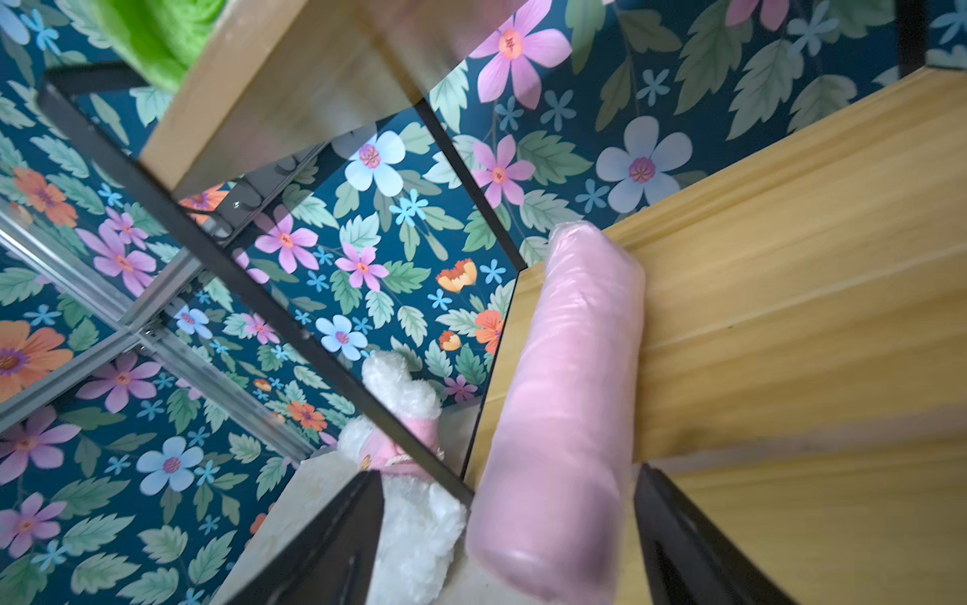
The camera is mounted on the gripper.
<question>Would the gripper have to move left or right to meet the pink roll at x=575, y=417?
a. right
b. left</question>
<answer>a. right</answer>
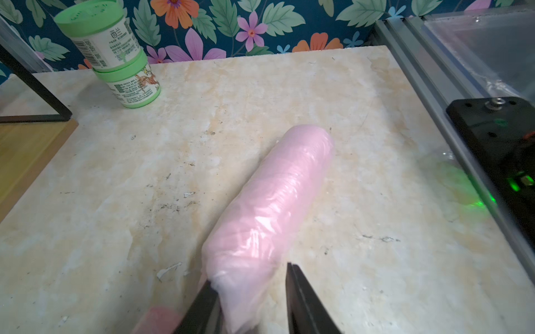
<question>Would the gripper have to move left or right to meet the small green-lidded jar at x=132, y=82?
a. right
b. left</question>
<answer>b. left</answer>
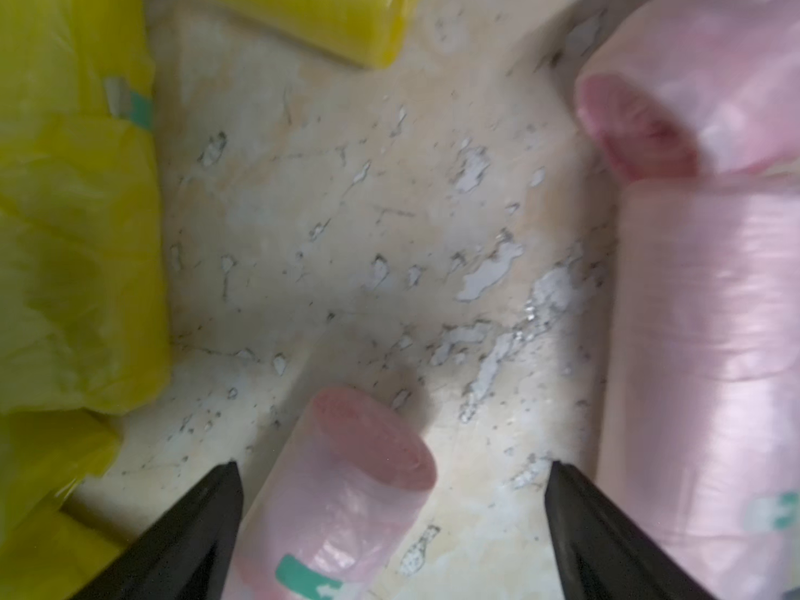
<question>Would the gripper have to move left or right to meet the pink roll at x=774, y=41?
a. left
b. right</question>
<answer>b. right</answer>
